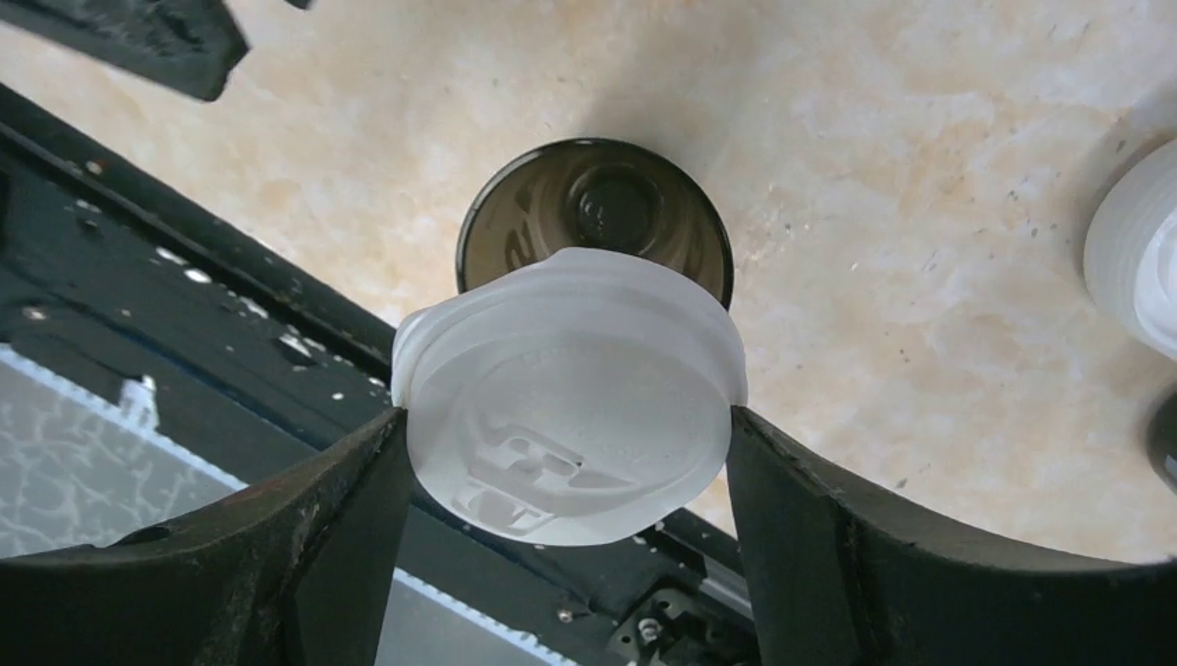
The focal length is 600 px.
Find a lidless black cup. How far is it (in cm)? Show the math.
Position in the image: (590, 193)
Opposite edges: (469, 211), (721, 226)
Span in the image = √((721 - 469)² + (226 - 211)²) = 252 px
True span ≈ 7.7 cm
Depth = focal length · true span / span in the image = 600 · 7.7 / 252 = 18.3 cm
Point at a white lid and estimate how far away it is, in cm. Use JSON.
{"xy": [569, 380], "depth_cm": 13.0}
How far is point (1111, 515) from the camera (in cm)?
31.4
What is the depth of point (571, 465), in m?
0.146
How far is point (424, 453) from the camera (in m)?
0.142
